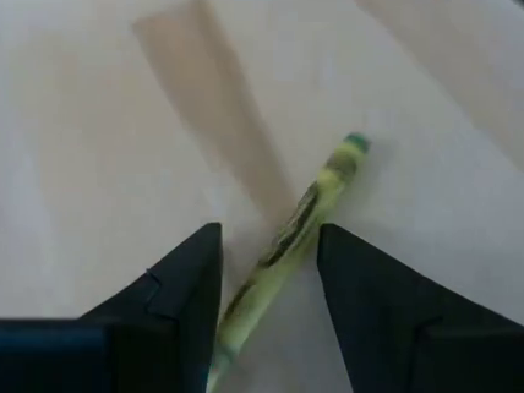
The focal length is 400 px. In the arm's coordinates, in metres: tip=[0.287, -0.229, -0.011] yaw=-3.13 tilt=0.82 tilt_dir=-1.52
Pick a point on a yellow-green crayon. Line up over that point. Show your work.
Yellow-green crayon: at (290, 236)
Where the gripper would land: (278, 245)
Offset right in the picture ≈ 0.002 m
Offset up in the picture ≈ -0.001 m
Picture right, in the arm's axes = (cos(yaw), sin(yaw)) = (cos(-3.13), sin(-3.13)) = (-1.000, -0.012)
Picture up, in the arm's axes = (-sin(yaw), cos(yaw)) = (0.012, -1.000)
Move = offset right × picture right + offset up × picture up = 0.002 × (-1.000, -0.012) + (-0.001) × (0.012, -1.000) = (-0.002, 0.001) m
Goal = tip + move = (0.287, -0.229) + (-0.002, 0.001) = (0.285, -0.228) m
Length of the move = √((-0.002)² + 0.001²) = 0.002 m
Lined up to begin with (within 0.02 m)? 0.002 < 0.02, so yes
